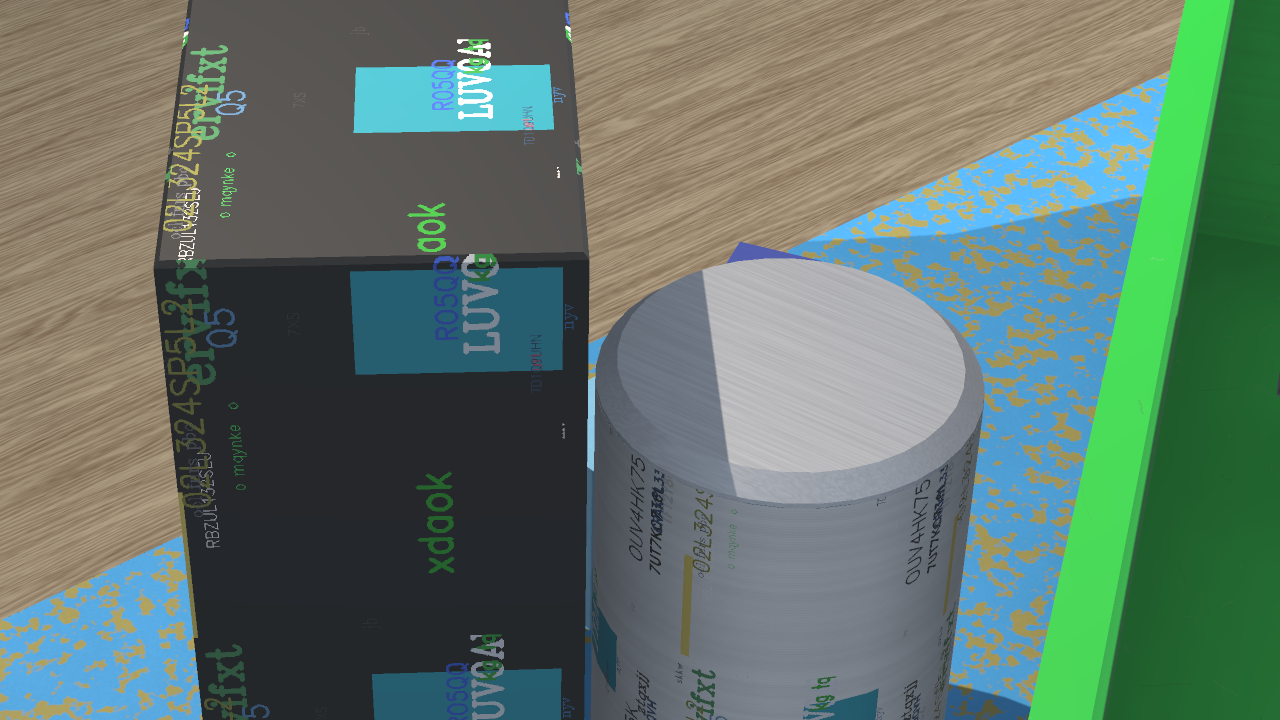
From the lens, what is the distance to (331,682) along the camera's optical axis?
0.42 meters

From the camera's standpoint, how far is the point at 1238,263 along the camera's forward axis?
0.73 meters

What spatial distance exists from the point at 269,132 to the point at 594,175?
5.102 ft

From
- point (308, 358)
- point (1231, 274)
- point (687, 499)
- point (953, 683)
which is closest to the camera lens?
point (308, 358)

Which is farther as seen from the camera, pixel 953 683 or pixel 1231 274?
pixel 1231 274

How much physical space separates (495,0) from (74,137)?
159.6cm

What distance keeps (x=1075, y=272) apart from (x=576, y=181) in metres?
0.36

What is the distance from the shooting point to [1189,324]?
70.8 centimetres

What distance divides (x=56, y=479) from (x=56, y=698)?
43.43 inches

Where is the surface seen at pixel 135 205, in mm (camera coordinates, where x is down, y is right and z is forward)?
(-108, -352, 1909)

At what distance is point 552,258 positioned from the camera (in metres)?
0.38

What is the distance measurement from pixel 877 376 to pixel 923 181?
145.3 centimetres

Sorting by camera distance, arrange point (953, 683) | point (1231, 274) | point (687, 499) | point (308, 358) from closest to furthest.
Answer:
point (308, 358) < point (687, 499) < point (953, 683) < point (1231, 274)

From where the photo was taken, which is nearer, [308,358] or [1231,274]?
[308,358]

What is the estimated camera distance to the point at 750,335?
1.718 feet

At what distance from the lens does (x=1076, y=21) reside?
6.998ft

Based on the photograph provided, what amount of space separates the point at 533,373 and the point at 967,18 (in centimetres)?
178.7

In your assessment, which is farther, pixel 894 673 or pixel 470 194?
pixel 894 673

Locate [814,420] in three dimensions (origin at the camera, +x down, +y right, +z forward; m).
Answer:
(0.011, 0.032, 0.504)

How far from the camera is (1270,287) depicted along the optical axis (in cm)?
72.1

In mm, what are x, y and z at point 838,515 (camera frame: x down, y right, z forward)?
(28, 36, 494)

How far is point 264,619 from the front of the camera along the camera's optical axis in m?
0.41

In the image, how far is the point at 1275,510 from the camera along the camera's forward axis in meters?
0.65
